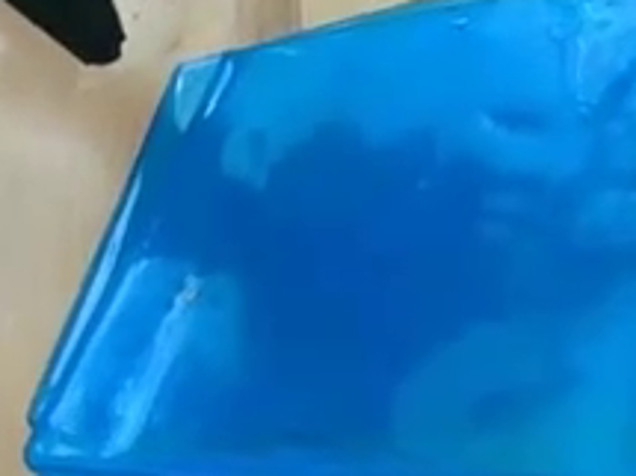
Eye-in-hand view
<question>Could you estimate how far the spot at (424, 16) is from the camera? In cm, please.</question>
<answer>25.1 centimeters.</answer>
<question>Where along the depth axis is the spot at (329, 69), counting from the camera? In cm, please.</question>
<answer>25.9 centimeters.</answer>
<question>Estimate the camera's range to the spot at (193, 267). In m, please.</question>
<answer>0.236 meters.</answer>
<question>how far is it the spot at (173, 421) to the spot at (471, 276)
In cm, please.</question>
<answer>7.0 centimeters.</answer>
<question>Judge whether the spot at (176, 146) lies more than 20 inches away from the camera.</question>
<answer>No.</answer>
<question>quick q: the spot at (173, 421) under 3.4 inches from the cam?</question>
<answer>No.</answer>
